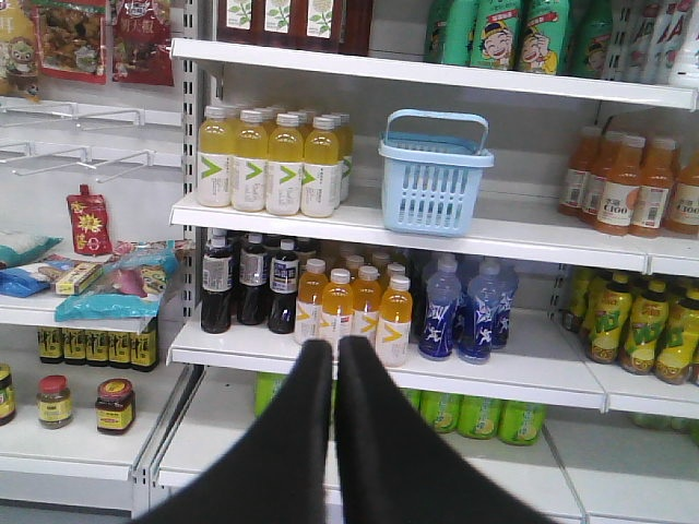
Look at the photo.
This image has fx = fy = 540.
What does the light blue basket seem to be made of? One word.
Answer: Plastic
If I'm looking through this camera, how far away is the spot at pixel (215, 388)? In centimetres, please.
Answer: 120.8
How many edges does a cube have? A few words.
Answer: Twelve edges
Quick one: the spot at pixel (135, 355) or the spot at pixel (104, 325), which is farther out from the camera?
Answer: spot at pixel (135, 355)
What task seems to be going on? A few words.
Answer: Picking or restocking shelf items
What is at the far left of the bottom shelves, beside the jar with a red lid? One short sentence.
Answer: It is a small dark jar with a yellow label.
How far into the scene is the basket at (431, 173), counting from the camera? In centimetres, please.
Answer: 93.1
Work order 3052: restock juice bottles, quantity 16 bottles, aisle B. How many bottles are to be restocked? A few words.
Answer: 16 bottles
